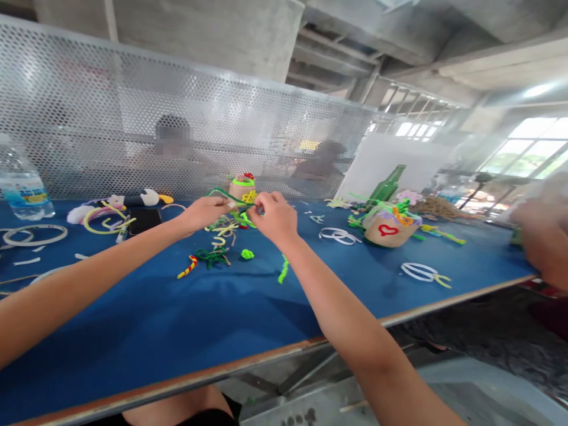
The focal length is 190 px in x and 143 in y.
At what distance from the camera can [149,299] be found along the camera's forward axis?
225mm

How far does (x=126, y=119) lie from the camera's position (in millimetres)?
3215

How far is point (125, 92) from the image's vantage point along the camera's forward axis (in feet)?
9.098

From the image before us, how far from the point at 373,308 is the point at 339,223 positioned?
1.354 feet

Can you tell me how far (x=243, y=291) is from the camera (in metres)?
0.298

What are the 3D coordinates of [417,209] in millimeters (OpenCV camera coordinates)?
(664, -18, 1174)

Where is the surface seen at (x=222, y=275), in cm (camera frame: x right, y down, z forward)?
(-10.8, 14.8, 31.6)

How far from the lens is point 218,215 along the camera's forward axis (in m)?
0.277

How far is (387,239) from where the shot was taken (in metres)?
0.576

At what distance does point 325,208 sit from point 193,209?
713 mm

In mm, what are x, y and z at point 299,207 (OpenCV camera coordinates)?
(59, -32, 842)

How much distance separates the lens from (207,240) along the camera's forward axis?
412 mm

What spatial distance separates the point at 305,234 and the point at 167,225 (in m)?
0.414

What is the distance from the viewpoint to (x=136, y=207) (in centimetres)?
50.9

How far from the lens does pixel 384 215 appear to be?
0.586 m
